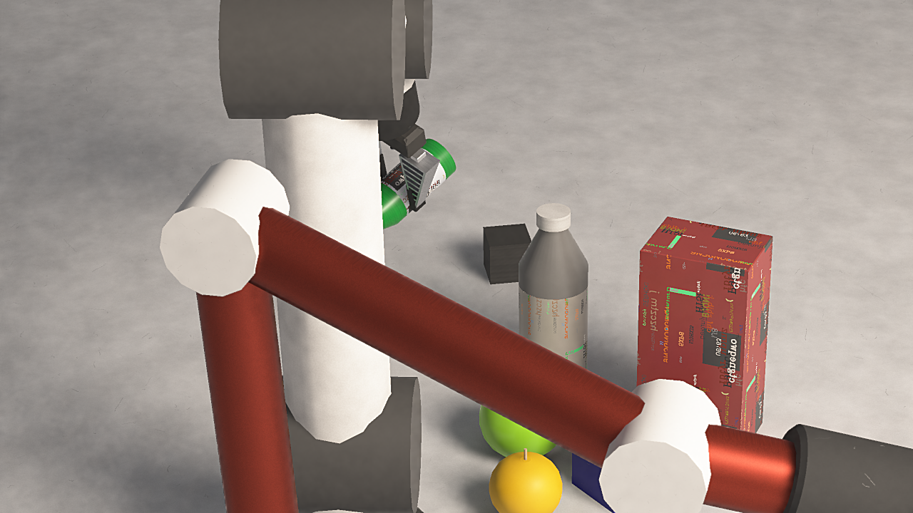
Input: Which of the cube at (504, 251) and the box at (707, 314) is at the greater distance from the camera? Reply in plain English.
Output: Of the cube at (504, 251) and the box at (707, 314), the one farther from the camera is the cube.
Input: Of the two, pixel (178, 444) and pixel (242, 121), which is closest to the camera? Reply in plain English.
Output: Comparing pixel (178, 444) with pixel (242, 121), the nearer to the camera is pixel (178, 444).
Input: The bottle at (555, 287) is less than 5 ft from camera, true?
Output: no
